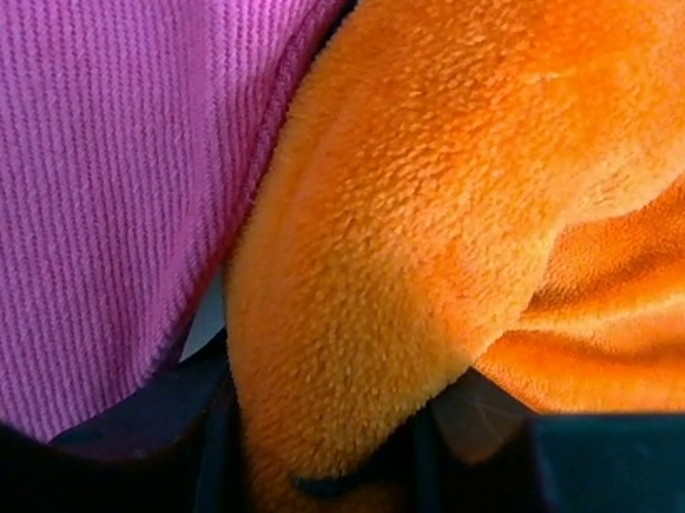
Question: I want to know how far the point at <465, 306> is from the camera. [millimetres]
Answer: 95 millimetres

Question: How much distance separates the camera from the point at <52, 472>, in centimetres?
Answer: 4.3 centimetres

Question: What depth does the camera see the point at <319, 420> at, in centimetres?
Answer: 8.9 centimetres

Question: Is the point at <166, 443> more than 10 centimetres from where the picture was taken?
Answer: no

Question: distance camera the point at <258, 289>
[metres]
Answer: 0.097 metres

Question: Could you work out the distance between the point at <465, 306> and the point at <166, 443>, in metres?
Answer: 0.046 metres

